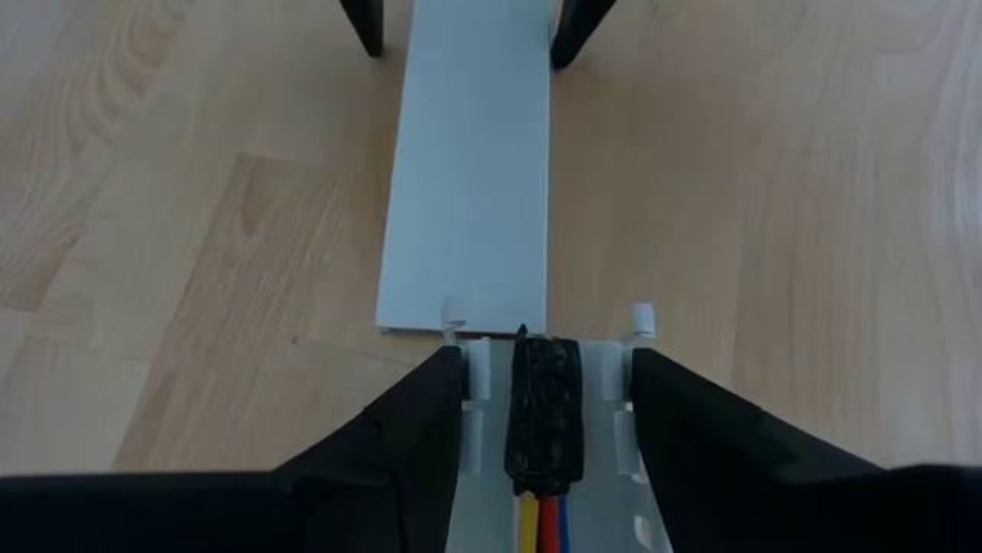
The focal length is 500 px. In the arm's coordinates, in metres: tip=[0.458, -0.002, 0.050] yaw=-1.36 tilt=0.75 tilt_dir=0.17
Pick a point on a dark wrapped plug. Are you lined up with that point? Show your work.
Dark wrapped plug: pixel (540, 407)
Where the gripper would land if lowered vertically: (538, 371)
Offset right in the image ≈ 0.000 m
Offset up in the image ≈ -0.008 m
Image right, in the arm's axes = (cos(yaw), sin(yaw)) = (cos(-1.36), sin(-1.36)) = (0.209, -0.978)
Image up, in the arm's axes = (-sin(yaw), cos(yaw)) = (0.978, 0.209)
Move = offset right · image right + offset up · image up = 0.000 · (0.209, -0.978) + (-0.008) · (0.978, 0.209) = (-0.008, -0.002) m
Goal = tip + move = (0.458, -0.002) + (-0.008, -0.002) = (0.450, -0.004) m
Length of the move = √((-0.008)² + (-0.002)²) = 0.008 m
Lined up (within 0.02 m)? 0.008 < 0.02, so yes
